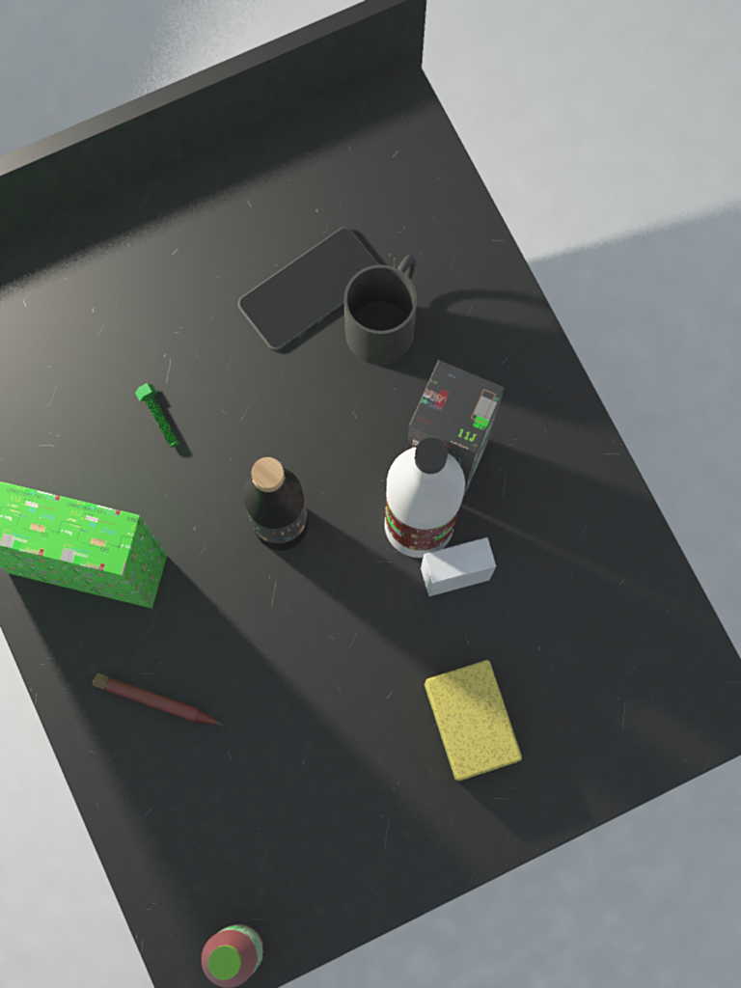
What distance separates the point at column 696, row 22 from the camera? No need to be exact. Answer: 2.7 m.
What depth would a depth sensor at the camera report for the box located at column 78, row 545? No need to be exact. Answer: 1.4 m.
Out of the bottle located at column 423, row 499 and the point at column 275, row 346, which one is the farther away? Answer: The point at column 275, row 346.
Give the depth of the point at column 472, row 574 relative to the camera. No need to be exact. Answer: 1.5 m.
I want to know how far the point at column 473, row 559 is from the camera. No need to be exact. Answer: 1.5 m.
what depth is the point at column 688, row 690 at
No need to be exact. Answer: 1.6 m.
